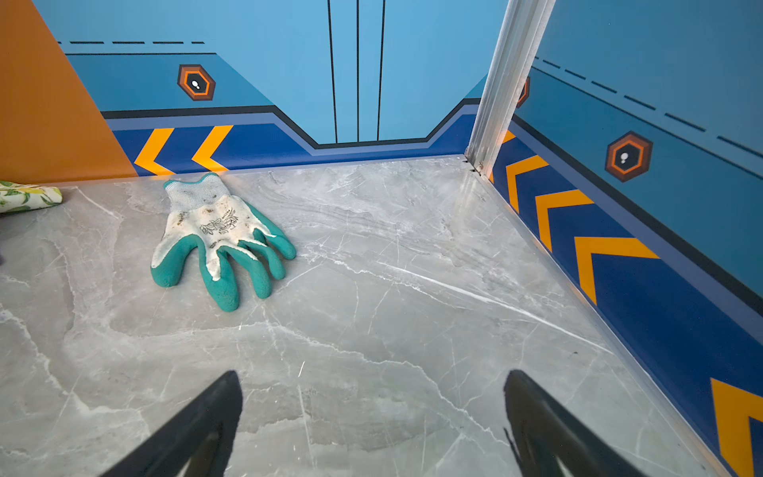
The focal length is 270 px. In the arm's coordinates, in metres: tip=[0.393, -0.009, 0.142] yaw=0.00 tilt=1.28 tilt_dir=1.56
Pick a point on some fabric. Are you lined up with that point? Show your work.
Fabric: at (213, 222)
Going straight down, the gripper lands at: (364, 457)
Gap right in the image ≈ -0.183 m
Gap up in the image ≈ 0.207 m
Image right, in the arm's axes = (cos(yaw), sin(yaw)) = (cos(0.00), sin(0.00)) = (1.000, 0.000)
Image up, in the arm's axes = (-sin(yaw), cos(yaw)) = (0.000, 1.000)
Move = gap right * image right + gap up * image up = -0.183 * (1.000, 0.000) + 0.207 * (0.000, 1.000) = (-0.183, 0.207) m
Goal = tip + move = (0.393, -0.009) + (-0.183, 0.207) = (0.210, 0.198) m
Distance to move = sqrt((-0.183)^2 + 0.207^2) = 0.276 m
Lined up (within 0.02 m)? 0.276 >= 0.02, so no
